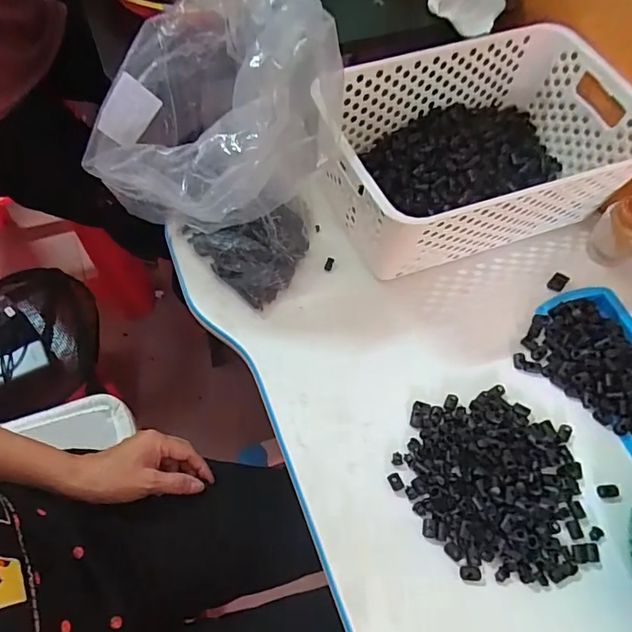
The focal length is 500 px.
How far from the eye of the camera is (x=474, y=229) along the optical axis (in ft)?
1.694

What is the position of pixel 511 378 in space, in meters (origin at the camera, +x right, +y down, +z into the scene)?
(0.186, 0.062, 0.506)

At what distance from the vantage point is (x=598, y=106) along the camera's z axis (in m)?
0.637

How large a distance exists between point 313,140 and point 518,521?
38.1 centimetres

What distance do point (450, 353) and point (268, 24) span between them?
352mm

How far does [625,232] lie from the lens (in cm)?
56.6

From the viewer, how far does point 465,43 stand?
0.608 meters

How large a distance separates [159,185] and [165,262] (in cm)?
77.4

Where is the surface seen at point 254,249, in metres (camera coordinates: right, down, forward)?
(-0.065, -0.066, 0.511)

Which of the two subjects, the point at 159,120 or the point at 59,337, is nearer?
the point at 159,120

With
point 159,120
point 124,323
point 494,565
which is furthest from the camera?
point 124,323

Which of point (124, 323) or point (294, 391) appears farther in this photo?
point (124, 323)

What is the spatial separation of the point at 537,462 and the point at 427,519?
11.4 cm

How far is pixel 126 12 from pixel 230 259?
362 millimetres

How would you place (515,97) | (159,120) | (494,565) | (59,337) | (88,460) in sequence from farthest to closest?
(59,337), (515,97), (159,120), (88,460), (494,565)

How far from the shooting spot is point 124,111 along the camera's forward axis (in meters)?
0.514

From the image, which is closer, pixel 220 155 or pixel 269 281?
pixel 220 155

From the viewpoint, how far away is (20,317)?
2.545ft

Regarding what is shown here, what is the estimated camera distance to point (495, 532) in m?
0.412

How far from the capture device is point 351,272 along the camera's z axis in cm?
54.6

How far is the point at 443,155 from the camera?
609 millimetres

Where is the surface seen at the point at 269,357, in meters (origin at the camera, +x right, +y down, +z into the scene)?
(-0.047, 0.042, 0.488)

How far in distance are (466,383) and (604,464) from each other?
135 millimetres
